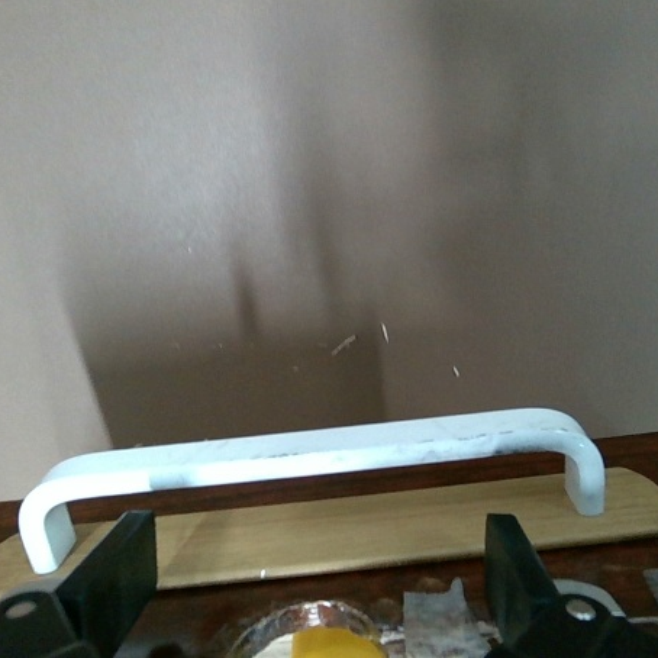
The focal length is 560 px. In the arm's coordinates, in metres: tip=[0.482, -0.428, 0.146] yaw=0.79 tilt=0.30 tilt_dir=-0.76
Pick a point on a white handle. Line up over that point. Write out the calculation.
White handle: at (310, 464)
Where the gripper would land: (336, 323)
Offset right in the image ≈ -0.003 m
Offset up in the image ≈ 0.015 m, after correcting for the viewing angle (in raw pixels, the point is below the landing spot)
Image right, in the arm's axes = (cos(yaw), sin(yaw)) = (cos(0.79), sin(0.79)) = (0.704, 0.710)
Image up, in the arm's axes = (-sin(yaw), cos(yaw)) = (-0.710, 0.704)
Move = offset right × image right + offset up × image up = -0.003 × (0.704, 0.710) + 0.015 × (-0.710, 0.704) = (-0.013, 0.008) m
Target = tip + move = (0.482, -0.428) + (-0.013, 0.008) = (0.469, -0.420) m
Distance to move = √((-0.013)² + 0.008²) = 0.015 m
Lined up before moving (within 0.02 m)? 0.015 < 0.02, so yes
